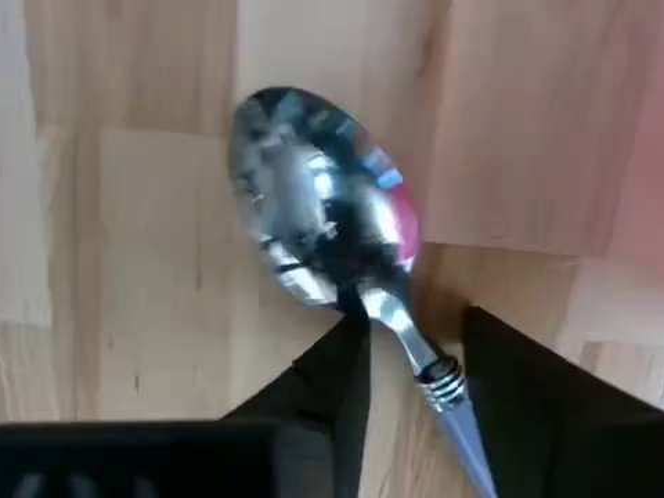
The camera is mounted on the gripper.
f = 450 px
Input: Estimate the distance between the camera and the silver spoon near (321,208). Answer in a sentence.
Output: The z-distance from the camera to the silver spoon near (321,208) is 3.7 inches.
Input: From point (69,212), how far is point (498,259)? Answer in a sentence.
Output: The straight-line distance between point (69,212) and point (498,259) is 3.9 inches.
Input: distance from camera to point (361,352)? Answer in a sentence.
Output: From where the picture was taken, point (361,352) is about 3.3 inches away.
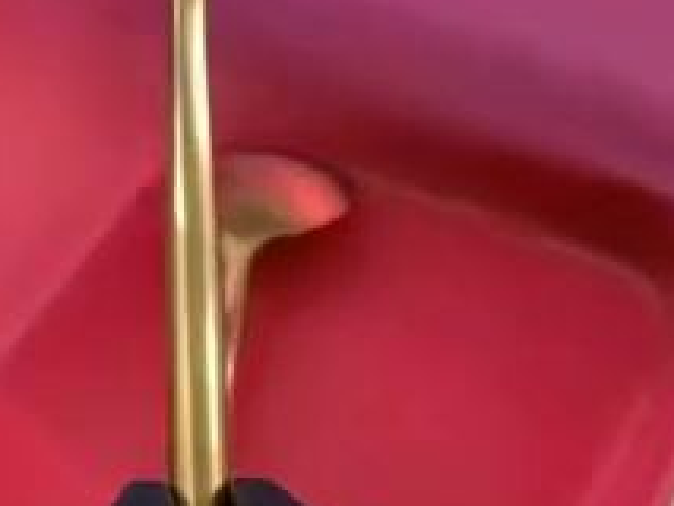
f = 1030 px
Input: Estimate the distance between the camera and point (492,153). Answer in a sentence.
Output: The z-distance from the camera to point (492,153) is 8.3 inches.
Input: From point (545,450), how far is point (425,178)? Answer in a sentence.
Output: The straight-line distance between point (545,450) and point (425,178) is 2.4 inches.
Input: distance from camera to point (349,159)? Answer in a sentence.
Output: From where the picture was taken, point (349,159) is about 8.8 inches away.
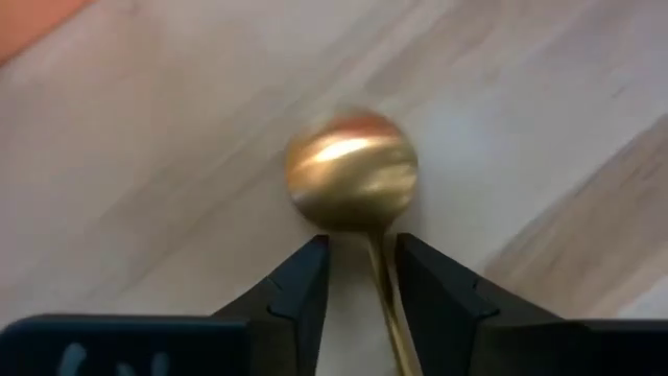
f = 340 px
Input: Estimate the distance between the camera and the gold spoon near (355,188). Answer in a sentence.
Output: The z-distance from the camera to the gold spoon near (355,188) is 3.9 inches.
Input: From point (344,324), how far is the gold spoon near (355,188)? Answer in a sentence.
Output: The straight-line distance between point (344,324) and the gold spoon near (355,188) is 1.7 inches.
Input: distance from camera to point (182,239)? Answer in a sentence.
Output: From where the picture was taken, point (182,239) is about 4.1 inches away.
